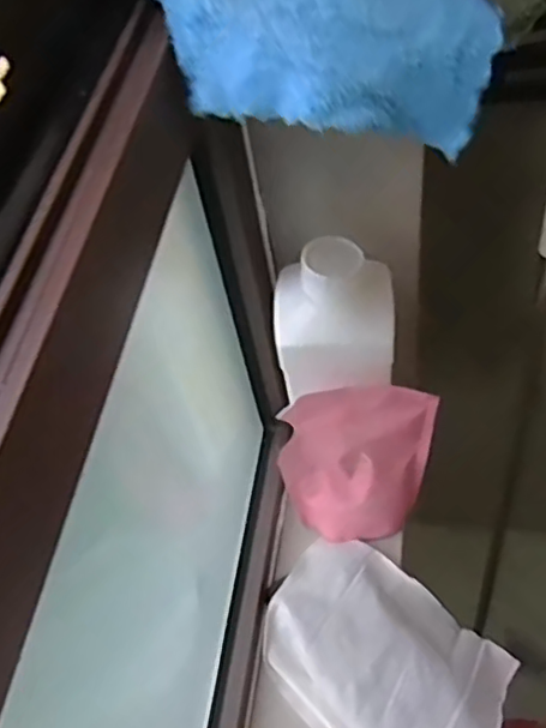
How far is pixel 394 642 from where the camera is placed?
0.516 m

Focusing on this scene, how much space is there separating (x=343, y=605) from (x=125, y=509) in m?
0.188

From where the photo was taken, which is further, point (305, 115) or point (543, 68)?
point (543, 68)

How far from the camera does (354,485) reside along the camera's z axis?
0.540m

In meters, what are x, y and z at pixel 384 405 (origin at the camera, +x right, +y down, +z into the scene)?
(0.076, 0.029, 0.481)

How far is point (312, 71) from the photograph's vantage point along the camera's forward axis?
0.921 ft

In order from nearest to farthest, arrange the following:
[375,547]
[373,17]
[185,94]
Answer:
1. [373,17]
2. [185,94]
3. [375,547]

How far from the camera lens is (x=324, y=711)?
0.497 m

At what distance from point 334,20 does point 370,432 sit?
0.286m

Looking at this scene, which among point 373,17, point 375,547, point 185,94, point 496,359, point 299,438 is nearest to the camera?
point 373,17

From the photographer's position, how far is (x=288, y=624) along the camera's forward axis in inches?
20.77

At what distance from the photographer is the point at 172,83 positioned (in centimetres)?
32.2

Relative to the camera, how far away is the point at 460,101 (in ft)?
0.982

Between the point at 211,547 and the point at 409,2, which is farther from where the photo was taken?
the point at 211,547

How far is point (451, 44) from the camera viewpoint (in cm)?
28.6

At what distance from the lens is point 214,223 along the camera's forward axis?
0.459 m

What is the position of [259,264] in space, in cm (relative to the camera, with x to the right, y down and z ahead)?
(-0.8, -6.9, 51.8)

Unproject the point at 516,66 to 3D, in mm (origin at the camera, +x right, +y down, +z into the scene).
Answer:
(179, -216, 535)

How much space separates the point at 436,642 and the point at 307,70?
0.419 m

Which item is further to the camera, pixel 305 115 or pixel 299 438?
pixel 299 438

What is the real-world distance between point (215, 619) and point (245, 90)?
0.422 meters

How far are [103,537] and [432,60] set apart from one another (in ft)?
1.367

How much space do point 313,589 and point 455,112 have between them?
374 mm
